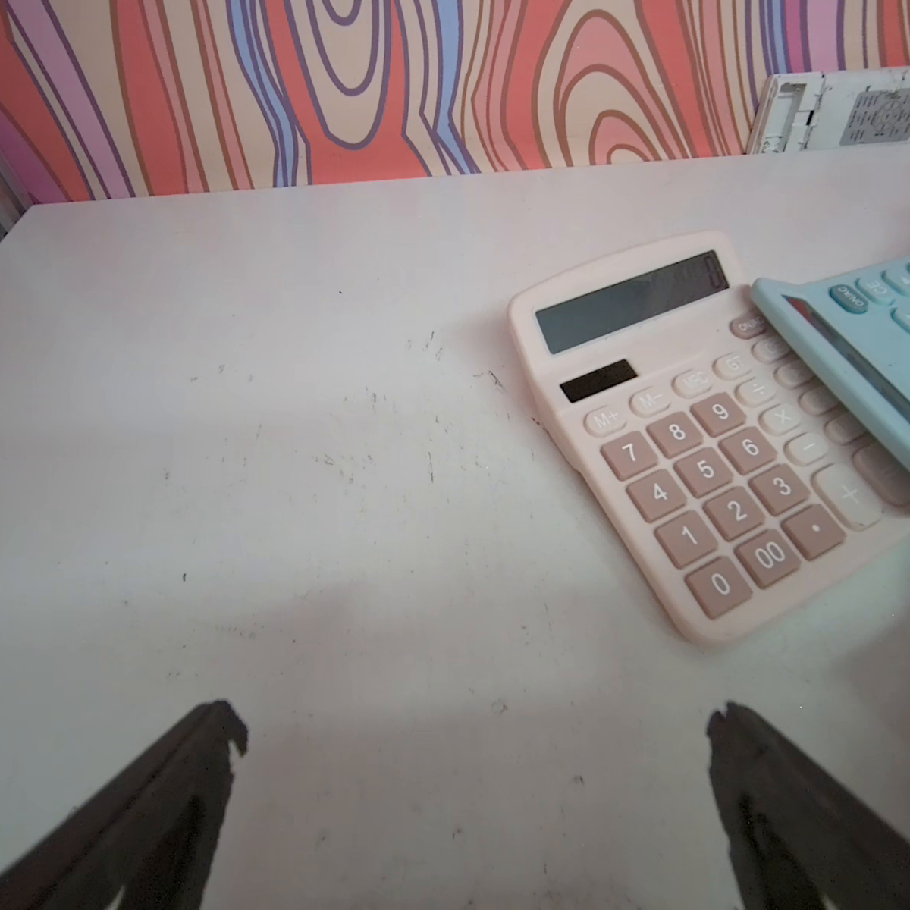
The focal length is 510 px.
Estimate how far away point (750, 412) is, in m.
0.203
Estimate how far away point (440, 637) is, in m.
0.172
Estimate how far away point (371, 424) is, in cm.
22.9
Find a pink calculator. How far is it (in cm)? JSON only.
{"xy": [749, 491], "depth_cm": 18.6}
